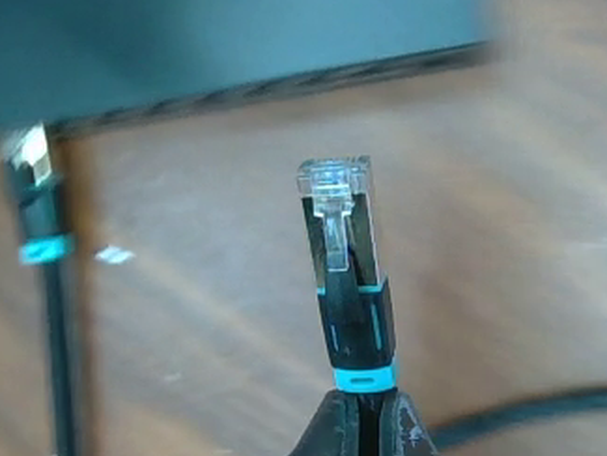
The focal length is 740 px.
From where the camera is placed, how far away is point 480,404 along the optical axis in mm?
199

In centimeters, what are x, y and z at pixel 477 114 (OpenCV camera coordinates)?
(4.7, -3.0, 19.8)

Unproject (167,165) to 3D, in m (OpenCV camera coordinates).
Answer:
(-0.039, -0.017, 0.220)

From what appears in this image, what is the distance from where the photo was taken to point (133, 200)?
0.730 ft

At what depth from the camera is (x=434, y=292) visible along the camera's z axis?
202mm

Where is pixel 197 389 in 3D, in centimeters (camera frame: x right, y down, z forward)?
(-3.2, 4.8, 21.9)

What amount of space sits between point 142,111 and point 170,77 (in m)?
0.016

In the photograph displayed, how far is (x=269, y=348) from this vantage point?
8.41 inches

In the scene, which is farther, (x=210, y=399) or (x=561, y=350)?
(x=210, y=399)

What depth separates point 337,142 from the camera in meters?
0.208

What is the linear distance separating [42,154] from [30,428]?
86 mm

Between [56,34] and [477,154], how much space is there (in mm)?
113

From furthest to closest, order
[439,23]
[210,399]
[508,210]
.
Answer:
1. [210,399]
2. [508,210]
3. [439,23]

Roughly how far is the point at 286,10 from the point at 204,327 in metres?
0.092

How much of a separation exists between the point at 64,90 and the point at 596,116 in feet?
0.453

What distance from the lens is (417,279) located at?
203 millimetres

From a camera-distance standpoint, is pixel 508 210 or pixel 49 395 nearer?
pixel 508 210

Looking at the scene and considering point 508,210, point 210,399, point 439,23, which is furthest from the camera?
point 210,399

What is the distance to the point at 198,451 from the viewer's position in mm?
220

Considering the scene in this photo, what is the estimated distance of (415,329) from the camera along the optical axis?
203mm

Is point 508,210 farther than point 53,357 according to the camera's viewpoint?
No

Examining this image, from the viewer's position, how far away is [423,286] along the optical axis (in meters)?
0.203
